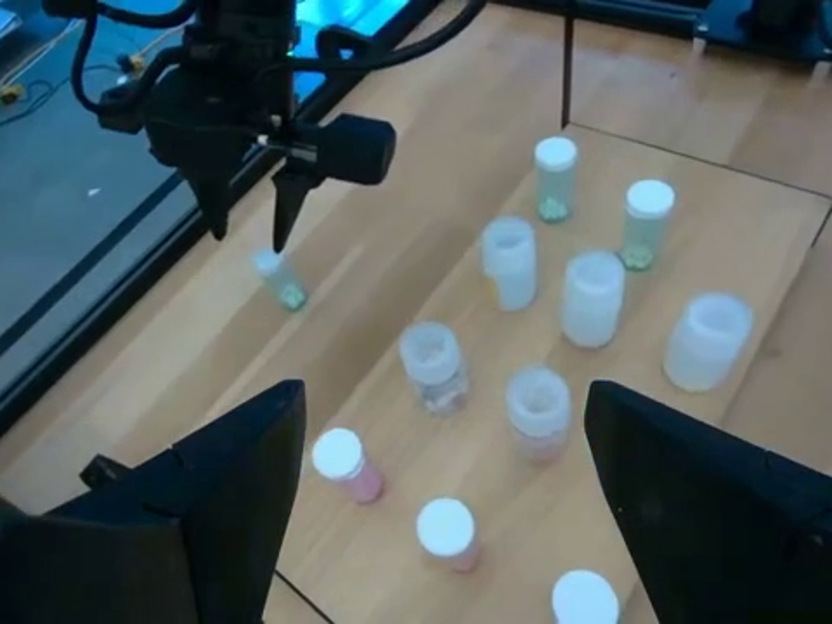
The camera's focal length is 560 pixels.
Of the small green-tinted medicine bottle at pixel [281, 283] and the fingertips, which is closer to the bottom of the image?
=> the fingertips
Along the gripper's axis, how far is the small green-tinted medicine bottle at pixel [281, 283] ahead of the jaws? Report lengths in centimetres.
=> 34.3 centimetres
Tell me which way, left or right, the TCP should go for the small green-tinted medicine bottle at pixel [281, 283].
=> left
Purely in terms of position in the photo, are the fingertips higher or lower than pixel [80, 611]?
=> higher
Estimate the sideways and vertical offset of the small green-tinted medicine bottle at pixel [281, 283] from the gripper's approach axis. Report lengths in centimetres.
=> 10.3 centimetres left, 7.5 centimetres down
